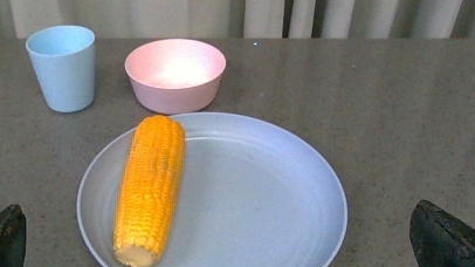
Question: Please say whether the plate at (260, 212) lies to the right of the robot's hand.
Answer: yes

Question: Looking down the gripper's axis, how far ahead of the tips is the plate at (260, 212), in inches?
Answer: Around 9.2 in to go.

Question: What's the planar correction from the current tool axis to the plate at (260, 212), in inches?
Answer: Go 2.5 in right and 8.3 in down.

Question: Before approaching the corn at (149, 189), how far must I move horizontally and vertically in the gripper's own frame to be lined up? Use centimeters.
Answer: Move the gripper 3.2 cm left and 17.3 cm down.

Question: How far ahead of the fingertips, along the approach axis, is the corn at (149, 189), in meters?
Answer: 0.218 m from the fingertips.

